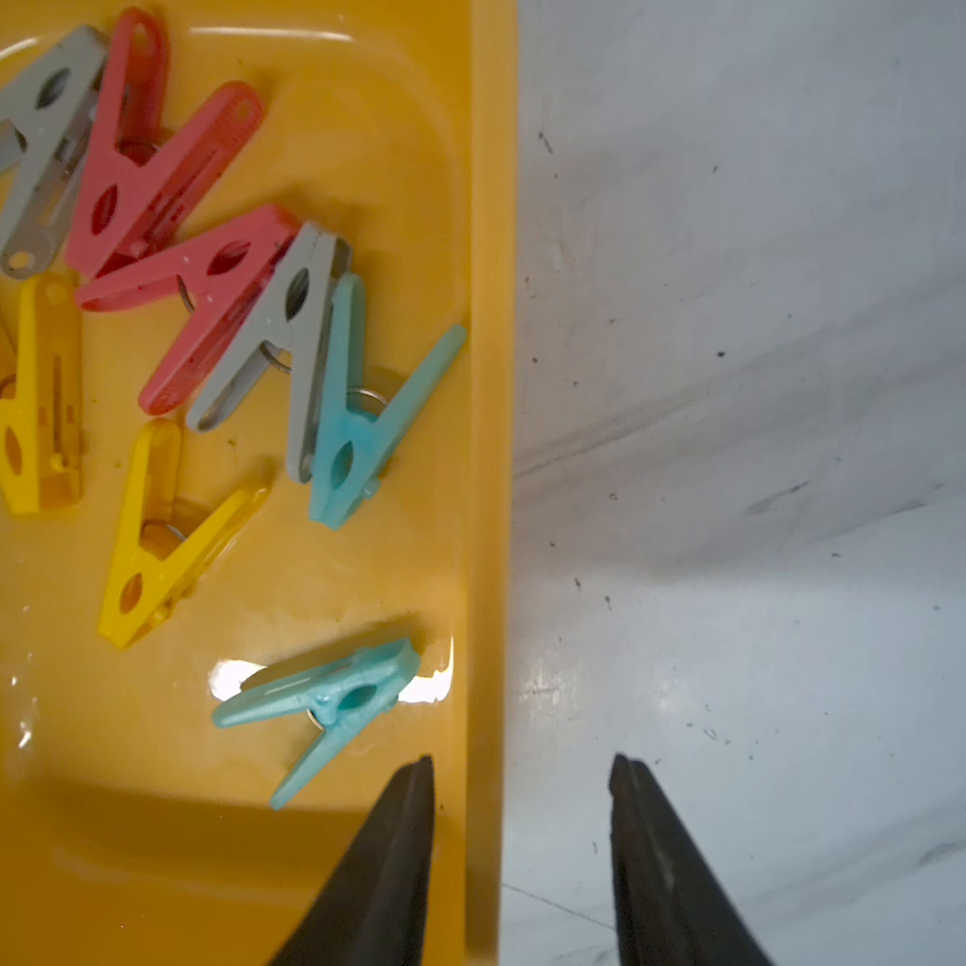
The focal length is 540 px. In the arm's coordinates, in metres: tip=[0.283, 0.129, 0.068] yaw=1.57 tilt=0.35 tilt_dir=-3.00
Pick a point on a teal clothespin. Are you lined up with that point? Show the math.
Teal clothespin: at (351, 689)
Going straight down, the gripper lands at: (528, 792)
Error right in the image ≈ -0.049 m
Error up in the image ≈ -0.006 m, after correcting for the viewing angle (in raw pixels, the point is above the landing spot)
Image right, in the arm's axes = (cos(yaw), sin(yaw)) = (cos(1.57), sin(1.57)) = (0.001, 1.000)
Image up, in the arm's axes = (-sin(yaw), cos(yaw)) = (-1.000, 0.001)
Move = error right × image right + error up × image up = -0.049 × (0.001, 1.000) + (-0.006) × (-1.000, 0.001) = (0.006, -0.049) m
Target = tip + move = (0.283, 0.129) + (0.006, -0.049) = (0.289, 0.080) m
Length of the move = √(0.006² + (-0.049)²) = 0.049 m
Lined up (within 0.02 m)? 0.049 ≥ 0.02, so no
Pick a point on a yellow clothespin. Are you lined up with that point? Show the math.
Yellow clothespin: at (18, 387)
Going straight down, the gripper lands at: (528, 792)
Error right in the image ≈ -0.129 m
Error up in the image ≈ 0.067 m
Image right, in the arm's axes = (cos(yaw), sin(yaw)) = (cos(1.57), sin(1.57)) = (0.001, 1.000)
Image up, in the arm's axes = (-sin(yaw), cos(yaw)) = (-1.000, 0.001)
Move = error right × image right + error up × image up = -0.129 × (0.001, 1.000) + 0.067 × (-1.000, 0.001) = (-0.067, -0.129) m
Target = tip + move = (0.283, 0.129) + (-0.067, -0.129) = (0.216, 0.000) m
Length of the move = √((-0.067)² + (-0.129)²) = 0.145 m
Lined up (within 0.02 m)? 0.145 ≥ 0.02, so no
